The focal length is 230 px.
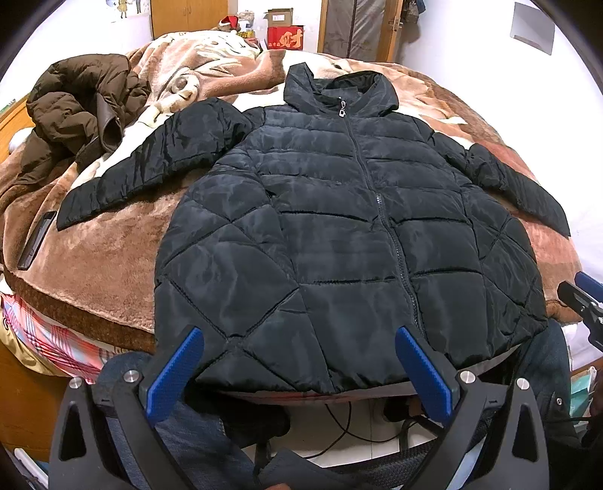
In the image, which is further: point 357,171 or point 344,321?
point 357,171

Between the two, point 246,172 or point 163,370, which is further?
point 246,172

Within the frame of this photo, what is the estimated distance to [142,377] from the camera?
0.062 metres

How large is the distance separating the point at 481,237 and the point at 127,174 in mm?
581

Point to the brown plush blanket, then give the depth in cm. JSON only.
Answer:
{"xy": [113, 264], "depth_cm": 23.2}

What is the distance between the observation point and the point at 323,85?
50.4 centimetres

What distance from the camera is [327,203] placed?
0.273 metres

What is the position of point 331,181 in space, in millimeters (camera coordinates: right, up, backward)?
(46, 107, -305)

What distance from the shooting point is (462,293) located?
0.207 metres

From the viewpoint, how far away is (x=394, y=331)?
189 millimetres

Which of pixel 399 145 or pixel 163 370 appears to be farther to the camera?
pixel 399 145

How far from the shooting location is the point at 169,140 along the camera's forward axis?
0.314 meters

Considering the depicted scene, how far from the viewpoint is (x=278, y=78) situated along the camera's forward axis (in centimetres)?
59.3

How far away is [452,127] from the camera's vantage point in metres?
0.500

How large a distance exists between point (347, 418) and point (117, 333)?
22.81 inches

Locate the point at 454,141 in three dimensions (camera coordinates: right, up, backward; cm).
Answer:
(37.0, 27.8, -40.4)

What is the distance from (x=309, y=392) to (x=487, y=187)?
19.18 inches

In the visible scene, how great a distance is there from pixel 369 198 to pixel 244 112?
35.0 cm
